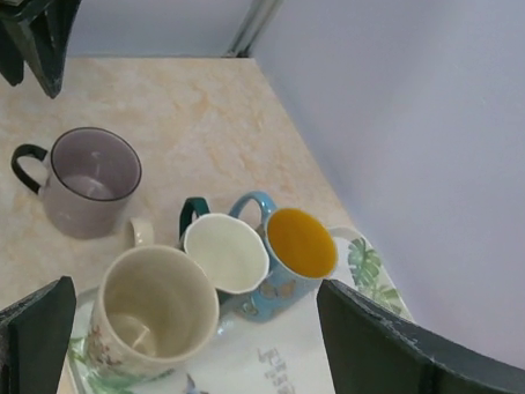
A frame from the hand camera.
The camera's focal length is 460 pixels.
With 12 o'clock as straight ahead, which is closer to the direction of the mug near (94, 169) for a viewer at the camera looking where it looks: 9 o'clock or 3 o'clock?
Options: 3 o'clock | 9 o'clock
9 o'clock

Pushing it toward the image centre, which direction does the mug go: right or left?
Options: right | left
right

